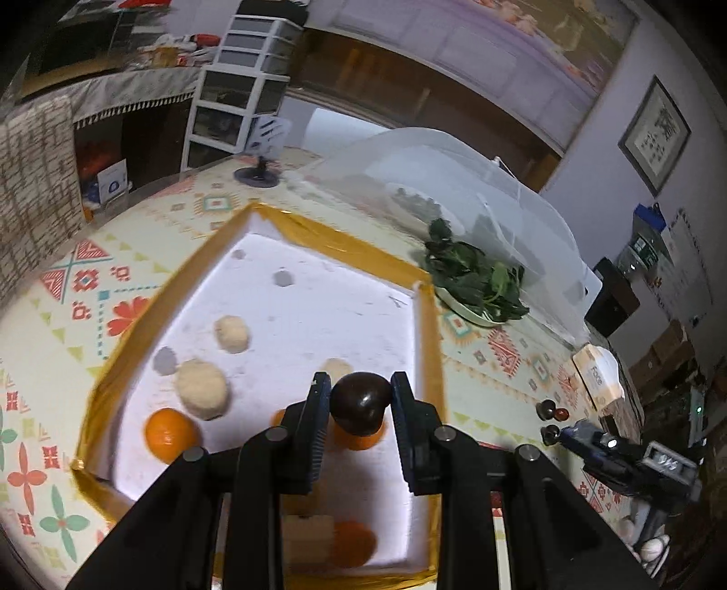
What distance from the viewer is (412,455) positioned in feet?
0.242

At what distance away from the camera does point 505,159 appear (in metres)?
1.235

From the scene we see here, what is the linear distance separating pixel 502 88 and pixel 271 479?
155.9cm

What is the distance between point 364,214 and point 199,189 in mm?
276

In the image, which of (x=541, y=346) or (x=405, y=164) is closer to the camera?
(x=541, y=346)

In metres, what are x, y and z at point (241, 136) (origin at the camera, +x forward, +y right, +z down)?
(1.069, -0.571, -0.821)

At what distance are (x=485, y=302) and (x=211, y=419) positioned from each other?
37.6 cm

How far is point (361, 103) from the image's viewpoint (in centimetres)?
122.8

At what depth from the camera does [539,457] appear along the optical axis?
0.205 feet

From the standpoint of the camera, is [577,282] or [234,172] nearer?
[234,172]

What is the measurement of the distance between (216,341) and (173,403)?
0.064m

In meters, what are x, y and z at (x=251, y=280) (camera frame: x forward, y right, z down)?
(0.262, -0.109, -0.027)

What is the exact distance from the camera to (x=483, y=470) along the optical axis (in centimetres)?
6.1

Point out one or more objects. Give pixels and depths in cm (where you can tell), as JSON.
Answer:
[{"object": "tissue pack", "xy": [595, 377], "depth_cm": 40.4}, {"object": "white box", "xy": [318, 291], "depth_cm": 29.2}, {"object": "small stand", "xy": [259, 173], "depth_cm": 42.8}, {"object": "white mesh food cover", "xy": [455, 182]}]

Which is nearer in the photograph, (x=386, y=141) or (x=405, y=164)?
(x=386, y=141)

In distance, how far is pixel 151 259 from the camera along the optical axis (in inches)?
8.87

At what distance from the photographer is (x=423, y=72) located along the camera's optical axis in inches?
40.91

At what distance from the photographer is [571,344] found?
491 mm
